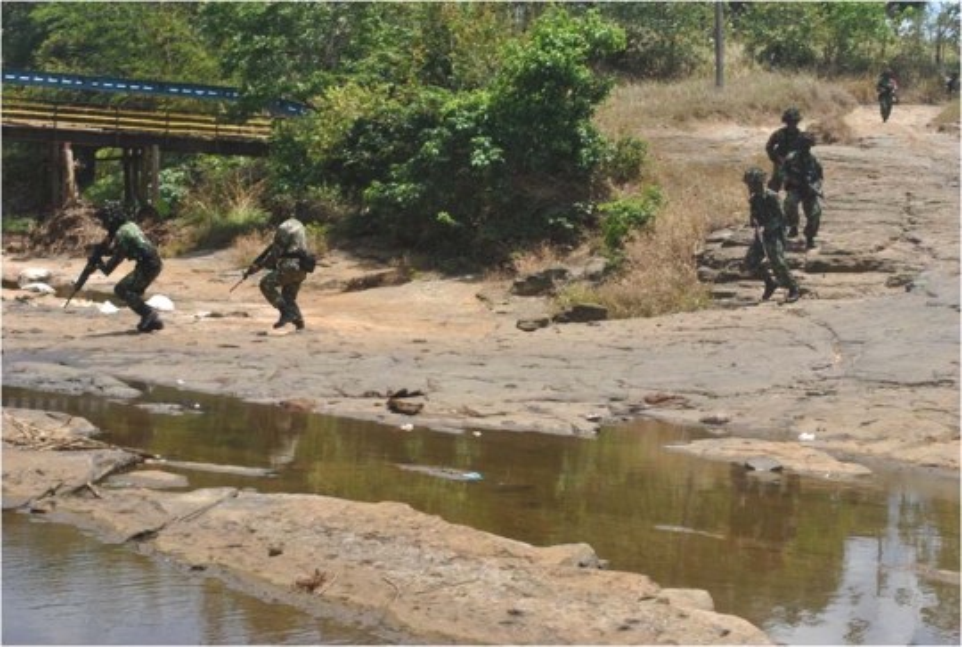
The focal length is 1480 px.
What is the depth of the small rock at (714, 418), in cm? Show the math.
Endpoints: (699, 419), (731, 419)
True span ~ 26.8 cm
Span in pixels = 731 - 699 = 32 px
Distance = focal length * true span / span in pixels = 1480 * 26.8 / 32 = 1239.5 cm
